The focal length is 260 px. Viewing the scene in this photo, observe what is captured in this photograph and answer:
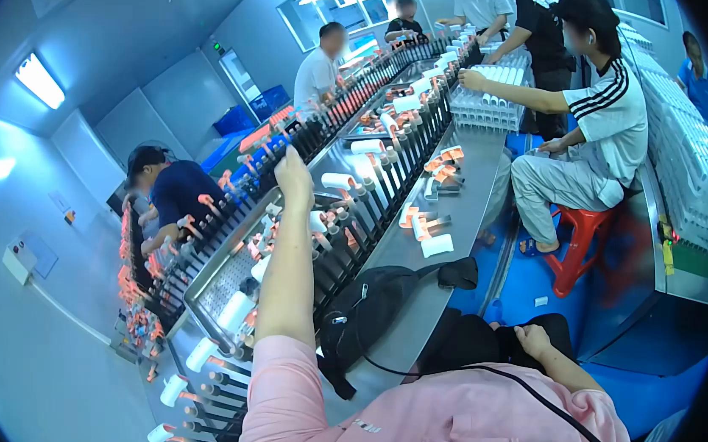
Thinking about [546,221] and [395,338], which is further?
[546,221]

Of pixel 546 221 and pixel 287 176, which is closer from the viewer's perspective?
pixel 287 176

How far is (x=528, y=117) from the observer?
1535mm

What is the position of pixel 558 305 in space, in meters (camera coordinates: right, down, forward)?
(1.033, 0.428, 0.954)

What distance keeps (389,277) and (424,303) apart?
0.334 ft

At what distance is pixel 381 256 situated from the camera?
0.69m

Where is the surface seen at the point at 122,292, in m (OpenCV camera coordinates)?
(-0.928, 0.300, 0.708)

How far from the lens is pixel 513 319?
101.8cm

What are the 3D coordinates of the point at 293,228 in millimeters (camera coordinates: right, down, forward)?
(-93, 12, 397)

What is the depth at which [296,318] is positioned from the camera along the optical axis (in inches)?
13.07

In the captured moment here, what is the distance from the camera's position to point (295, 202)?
1.352 feet

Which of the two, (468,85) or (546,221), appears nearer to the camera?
(468,85)

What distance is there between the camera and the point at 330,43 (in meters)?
1.57

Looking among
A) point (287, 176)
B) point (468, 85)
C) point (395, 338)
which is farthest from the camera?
point (468, 85)

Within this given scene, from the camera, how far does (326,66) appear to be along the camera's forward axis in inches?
63.11

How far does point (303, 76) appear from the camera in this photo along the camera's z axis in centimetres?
160.8

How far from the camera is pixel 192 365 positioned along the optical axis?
0.36 metres

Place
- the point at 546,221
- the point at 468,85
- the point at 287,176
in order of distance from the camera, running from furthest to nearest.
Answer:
the point at 546,221
the point at 468,85
the point at 287,176

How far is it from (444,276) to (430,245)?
9.5 centimetres

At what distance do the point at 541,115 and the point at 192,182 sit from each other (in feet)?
6.22

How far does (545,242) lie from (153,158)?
8.115ft

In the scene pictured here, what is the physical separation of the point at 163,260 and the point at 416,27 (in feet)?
8.96

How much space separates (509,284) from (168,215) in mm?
1790
